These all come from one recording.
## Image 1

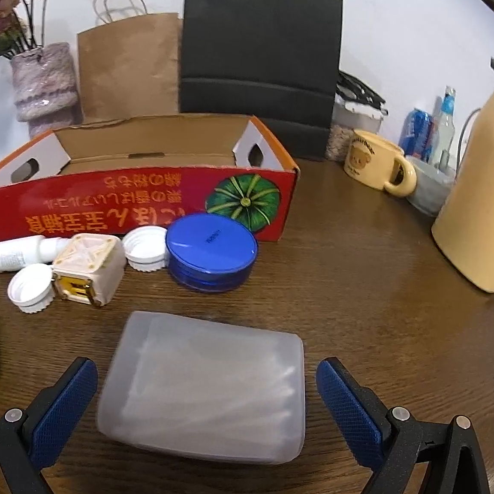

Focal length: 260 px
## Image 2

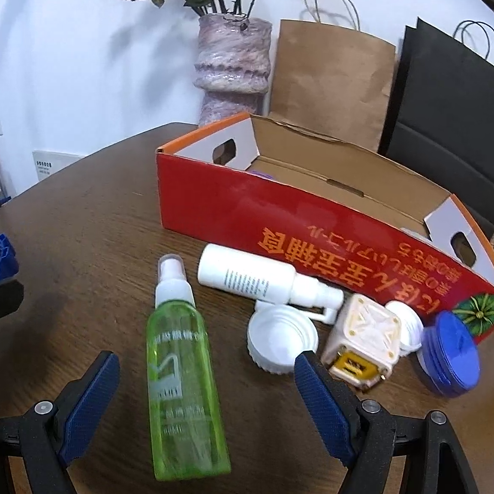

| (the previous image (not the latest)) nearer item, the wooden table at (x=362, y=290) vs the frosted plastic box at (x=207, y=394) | the frosted plastic box |
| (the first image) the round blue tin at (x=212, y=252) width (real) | 62 mm |
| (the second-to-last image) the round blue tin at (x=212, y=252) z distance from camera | 172 mm |
